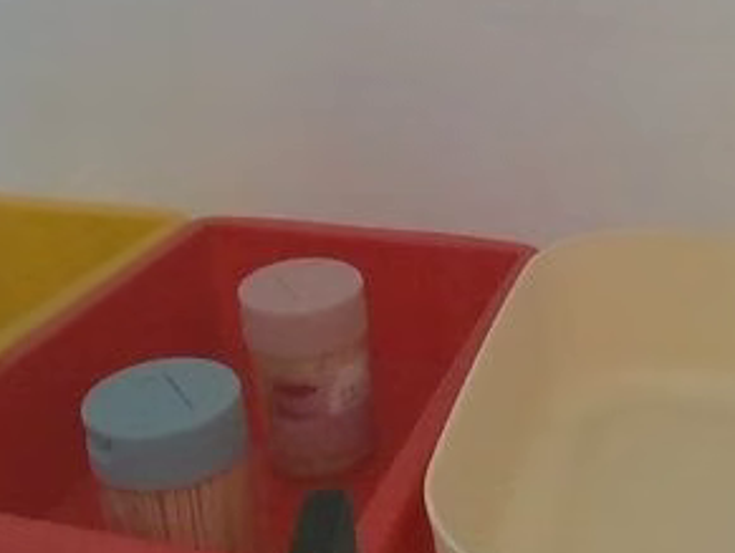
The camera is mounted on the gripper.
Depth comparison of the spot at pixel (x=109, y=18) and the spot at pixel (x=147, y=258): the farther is the spot at pixel (x=109, y=18).
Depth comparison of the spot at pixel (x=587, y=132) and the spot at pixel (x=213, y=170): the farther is the spot at pixel (x=213, y=170).
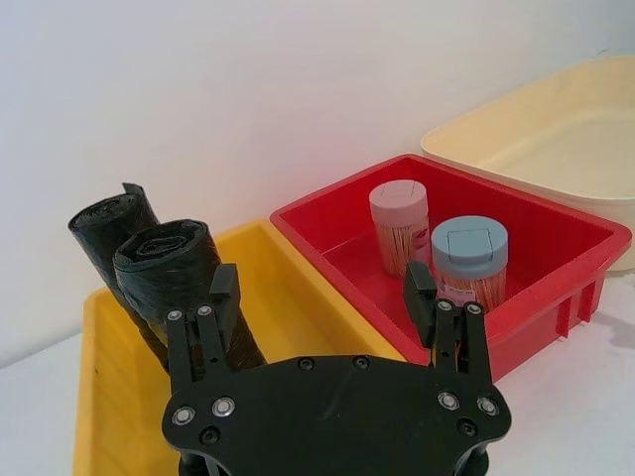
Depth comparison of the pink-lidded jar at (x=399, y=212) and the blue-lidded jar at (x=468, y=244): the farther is the pink-lidded jar.
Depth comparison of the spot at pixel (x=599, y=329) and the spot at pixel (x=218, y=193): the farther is the spot at pixel (x=218, y=193).
